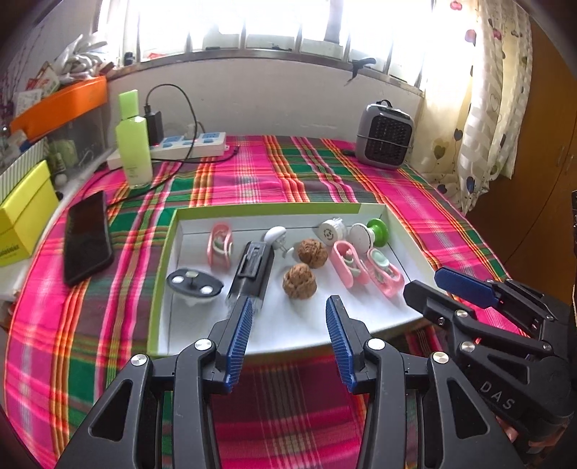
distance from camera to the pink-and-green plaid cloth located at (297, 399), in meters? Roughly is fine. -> 0.13m
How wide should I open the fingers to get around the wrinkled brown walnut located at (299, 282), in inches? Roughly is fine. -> 1in
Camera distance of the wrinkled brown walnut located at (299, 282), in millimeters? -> 171mm
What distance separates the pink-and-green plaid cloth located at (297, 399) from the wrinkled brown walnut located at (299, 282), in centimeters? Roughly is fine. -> 9cm
